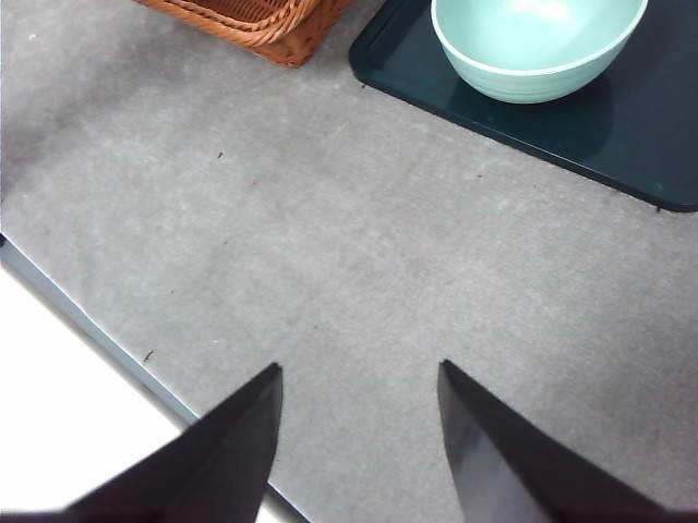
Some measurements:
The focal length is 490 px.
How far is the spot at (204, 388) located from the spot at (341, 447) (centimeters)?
9.8 cm
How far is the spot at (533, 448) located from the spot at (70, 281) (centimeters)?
38.4 cm
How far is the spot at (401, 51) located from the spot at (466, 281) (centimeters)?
19.0 cm
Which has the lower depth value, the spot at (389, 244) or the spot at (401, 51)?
the spot at (389, 244)
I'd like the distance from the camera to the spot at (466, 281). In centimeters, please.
29.6 cm
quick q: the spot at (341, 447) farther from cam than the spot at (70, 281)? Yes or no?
no
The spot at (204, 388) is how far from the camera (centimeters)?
31.4 cm
